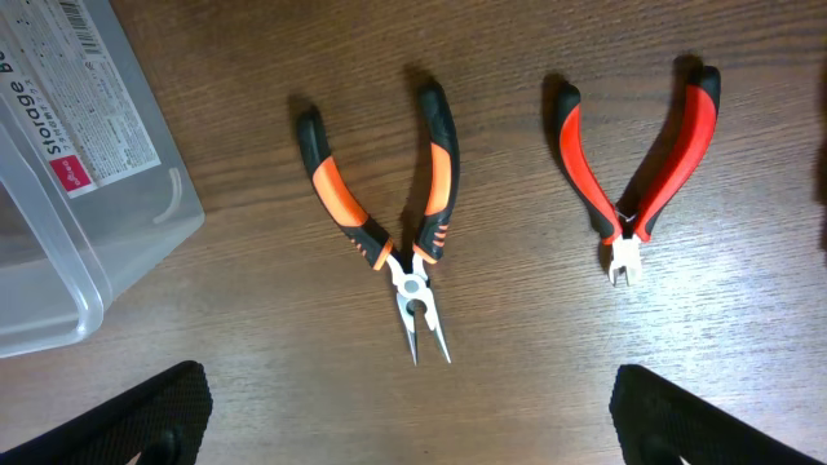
Q: Would shoving the white label @ (58, 52) rightward bring it closer to the middle of the picture?
A: yes
Q: Someone faces the lens and wants the pliers @ (359, 226). Starting from the white label @ (58, 52), which way should they reach, their left or right?
A: left
